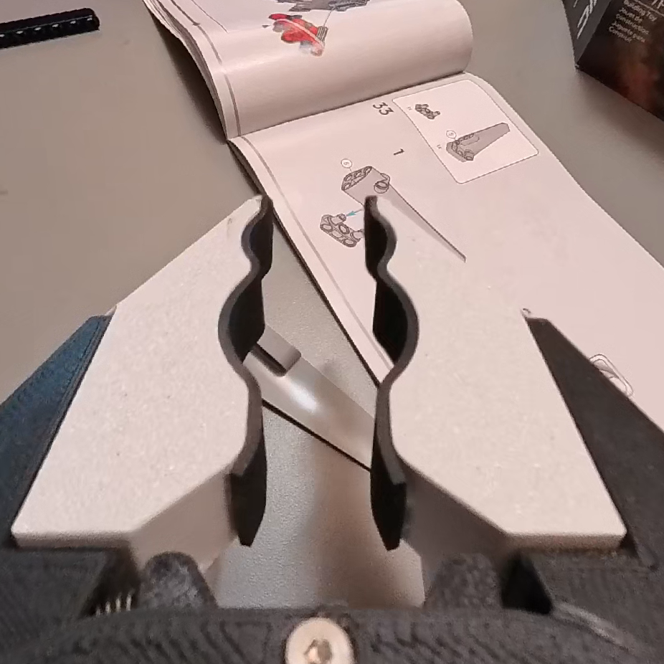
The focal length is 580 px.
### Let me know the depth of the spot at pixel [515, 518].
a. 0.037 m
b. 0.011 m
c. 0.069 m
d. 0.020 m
c

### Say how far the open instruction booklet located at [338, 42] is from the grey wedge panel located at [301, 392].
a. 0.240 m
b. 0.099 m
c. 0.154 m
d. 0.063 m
c

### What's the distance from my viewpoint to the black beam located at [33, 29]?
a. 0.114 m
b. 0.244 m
b

